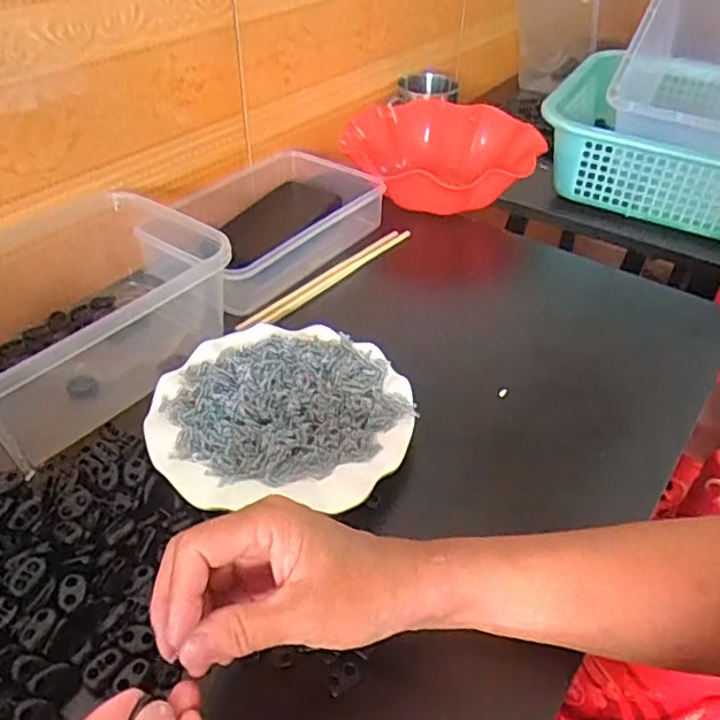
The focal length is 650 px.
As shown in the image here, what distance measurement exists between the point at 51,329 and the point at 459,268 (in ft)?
1.333

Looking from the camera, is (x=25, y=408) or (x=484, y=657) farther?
(x=25, y=408)

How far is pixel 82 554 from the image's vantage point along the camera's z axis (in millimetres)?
373

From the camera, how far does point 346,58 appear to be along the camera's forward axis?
829mm

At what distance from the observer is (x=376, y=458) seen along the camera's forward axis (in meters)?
0.438

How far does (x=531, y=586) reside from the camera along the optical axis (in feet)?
1.040

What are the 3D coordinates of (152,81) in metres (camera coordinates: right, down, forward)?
(-0.188, -0.252, 0.586)

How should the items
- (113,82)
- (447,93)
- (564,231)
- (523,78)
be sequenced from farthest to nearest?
(523,78) → (447,93) → (564,231) → (113,82)

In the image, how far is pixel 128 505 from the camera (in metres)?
0.407

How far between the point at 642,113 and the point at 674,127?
3.3cm

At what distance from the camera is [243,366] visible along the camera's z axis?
49.1 centimetres

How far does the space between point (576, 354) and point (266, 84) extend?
1.445 feet

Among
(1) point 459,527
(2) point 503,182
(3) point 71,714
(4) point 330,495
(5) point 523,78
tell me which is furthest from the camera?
(5) point 523,78

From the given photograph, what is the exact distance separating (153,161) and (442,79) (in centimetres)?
45.2

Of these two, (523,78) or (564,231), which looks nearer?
(564,231)

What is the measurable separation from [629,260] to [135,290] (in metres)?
0.525

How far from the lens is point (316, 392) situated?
1.554ft

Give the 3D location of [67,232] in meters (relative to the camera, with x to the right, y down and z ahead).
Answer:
(-0.256, -0.111, 0.567)

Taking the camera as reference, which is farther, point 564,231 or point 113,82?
point 564,231

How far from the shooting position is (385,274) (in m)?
0.741

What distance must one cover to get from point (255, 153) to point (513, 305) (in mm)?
332

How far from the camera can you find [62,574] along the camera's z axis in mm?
359

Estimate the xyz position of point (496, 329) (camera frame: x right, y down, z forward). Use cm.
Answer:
(14.9, -3.3, 70.8)
